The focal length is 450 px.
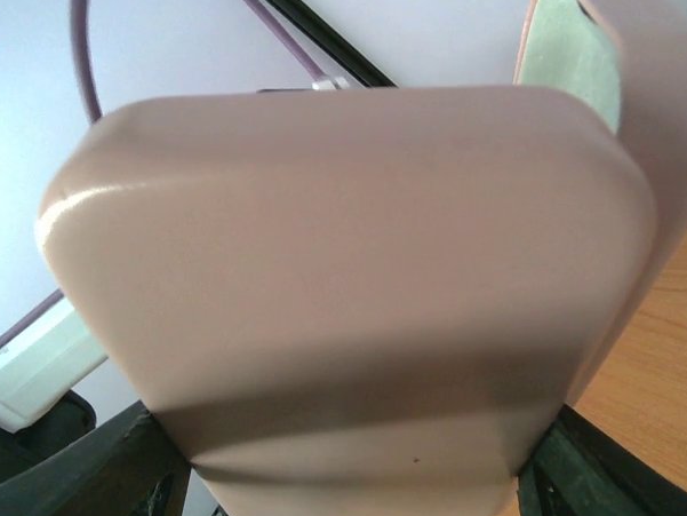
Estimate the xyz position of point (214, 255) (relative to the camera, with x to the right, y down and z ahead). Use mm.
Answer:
(-14, 0, 47)

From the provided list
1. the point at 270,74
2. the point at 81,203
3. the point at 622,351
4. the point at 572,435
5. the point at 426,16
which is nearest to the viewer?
the point at 81,203

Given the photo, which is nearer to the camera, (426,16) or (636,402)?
(636,402)

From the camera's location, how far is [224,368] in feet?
0.199

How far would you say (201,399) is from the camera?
0.217 ft

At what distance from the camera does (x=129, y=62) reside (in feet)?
2.167

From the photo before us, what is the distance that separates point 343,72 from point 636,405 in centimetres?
66.0

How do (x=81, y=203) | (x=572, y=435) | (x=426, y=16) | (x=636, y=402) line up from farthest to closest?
(x=426, y=16) → (x=636, y=402) → (x=572, y=435) → (x=81, y=203)

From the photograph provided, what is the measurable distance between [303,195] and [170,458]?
61 mm

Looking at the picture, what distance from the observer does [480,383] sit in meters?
0.062

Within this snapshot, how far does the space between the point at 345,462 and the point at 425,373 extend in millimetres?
25

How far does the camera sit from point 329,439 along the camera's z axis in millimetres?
69

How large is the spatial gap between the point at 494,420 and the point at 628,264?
3.3cm

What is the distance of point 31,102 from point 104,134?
0.717m

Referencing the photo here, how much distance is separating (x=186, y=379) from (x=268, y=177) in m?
0.035

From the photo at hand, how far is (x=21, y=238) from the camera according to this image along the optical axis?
0.622 m

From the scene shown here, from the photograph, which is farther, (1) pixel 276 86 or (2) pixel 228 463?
(1) pixel 276 86

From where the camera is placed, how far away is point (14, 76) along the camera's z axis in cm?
59.2

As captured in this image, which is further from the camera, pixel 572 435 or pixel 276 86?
pixel 276 86

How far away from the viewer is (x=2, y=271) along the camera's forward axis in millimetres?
620

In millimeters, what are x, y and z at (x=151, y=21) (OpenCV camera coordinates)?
(-288, -355, 662)

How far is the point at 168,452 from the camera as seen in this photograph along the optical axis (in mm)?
77

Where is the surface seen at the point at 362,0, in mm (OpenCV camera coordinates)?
(28, -366, 627)
